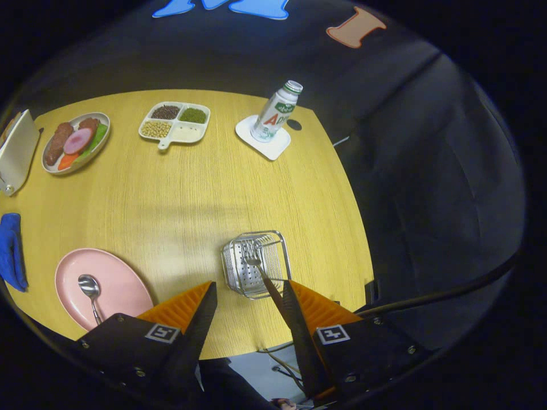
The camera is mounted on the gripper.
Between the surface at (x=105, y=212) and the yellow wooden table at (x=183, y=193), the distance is 16.0 cm.
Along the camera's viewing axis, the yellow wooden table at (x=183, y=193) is 32.1 cm out.
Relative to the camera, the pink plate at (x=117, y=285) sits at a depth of 19.0 cm.
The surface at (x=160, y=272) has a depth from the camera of 24.2 cm.
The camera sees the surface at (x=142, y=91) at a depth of 37.2 cm.
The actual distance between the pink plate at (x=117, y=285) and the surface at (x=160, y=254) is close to 10.3 cm.
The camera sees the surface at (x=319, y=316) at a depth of 8.7 cm.
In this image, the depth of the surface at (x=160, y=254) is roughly 25.6 cm.
